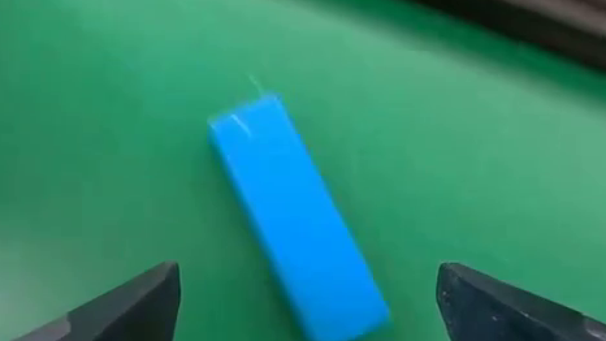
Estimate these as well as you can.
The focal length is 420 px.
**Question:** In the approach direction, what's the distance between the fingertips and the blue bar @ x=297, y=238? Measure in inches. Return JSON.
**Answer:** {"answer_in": 0.3}

